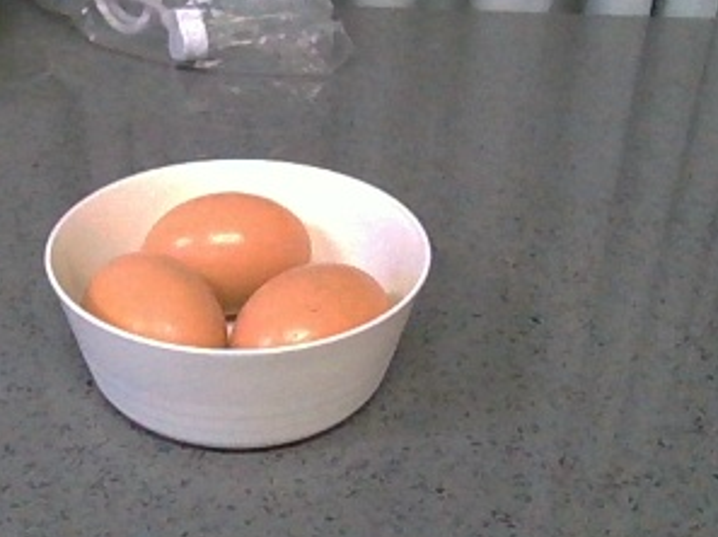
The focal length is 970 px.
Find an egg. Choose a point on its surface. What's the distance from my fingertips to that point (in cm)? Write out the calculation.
Where the fingertips would meet: pixel (340, 485), depth ≈ 10.0 cm
Egg: pixel (315, 303), depth ≈ 27.7 cm
Forward = object depth - fingertip depth = 27.7 - 10.0 = 17.7 cm
Right of the fingertips ≈ 0.7 cm
Down from the fingertips ≈ -1.3 cm
Distance = √(forward² + right² + down²) = √(17.7² + 0.7² + (-1.3)²) = 17.8 cm
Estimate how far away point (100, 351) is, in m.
0.27
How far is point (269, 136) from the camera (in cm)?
49.5
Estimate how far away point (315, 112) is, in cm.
52.2
